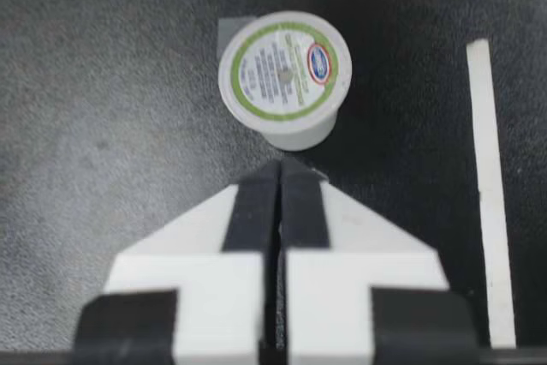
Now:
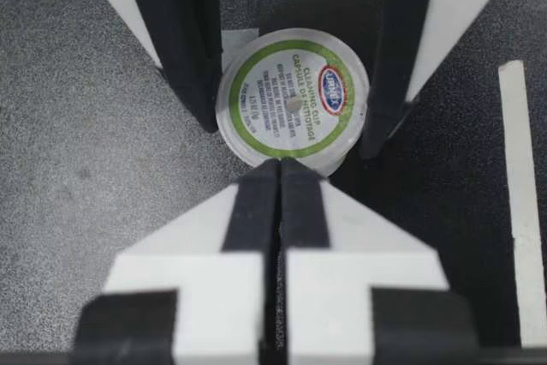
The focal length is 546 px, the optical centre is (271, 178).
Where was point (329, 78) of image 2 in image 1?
[316, 53]
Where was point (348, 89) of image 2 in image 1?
[333, 63]
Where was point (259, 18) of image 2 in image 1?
[257, 6]
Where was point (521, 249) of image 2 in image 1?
[486, 200]
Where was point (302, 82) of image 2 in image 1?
[293, 58]
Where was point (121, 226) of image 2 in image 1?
[135, 189]
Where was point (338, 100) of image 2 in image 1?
[324, 72]
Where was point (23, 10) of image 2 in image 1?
[46, 4]
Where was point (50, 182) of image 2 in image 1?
[72, 153]
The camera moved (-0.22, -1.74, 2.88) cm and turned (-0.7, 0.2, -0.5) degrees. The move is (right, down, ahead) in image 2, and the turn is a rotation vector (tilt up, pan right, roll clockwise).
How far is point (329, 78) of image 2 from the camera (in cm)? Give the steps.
Match in image 1: (316, 53)
Lens distortion: small
Corrected for the turn = (316, 53) rotated by (0.7, -0.2, 0.5) degrees = (315, 46)
Disparity in y = 46 - 78 = -32 px
Pixels from centre = 46 - 178 = -132 px
Depth = (focal length × move down - pixels from centre × move ahead) / disparity = (546 × (-1.74) - (-132) × 2.88) / (-32) = (-950.04 - (-380.16)) / (-32) = -569.88 / (-32) = 17.8 cm
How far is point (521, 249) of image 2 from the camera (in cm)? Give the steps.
Match in image 1: (486, 200)
Lens distortion: small
Corrected for the turn = (486, 200) rotated by (0.7, -0.2, 0.5) degrees = (484, 195)
Disparity in y = 195 - 249 = -54 px
Pixels from centre = 195 - 178 = 17 px
Depth = (focal length × move down - pixels from centre × move ahead) / disparity = (546 × (-1.74) - 17 × 2.88) / (-54) = (-950.04 - 48.96) / (-54) = -999 / (-54) = 18.5 cm
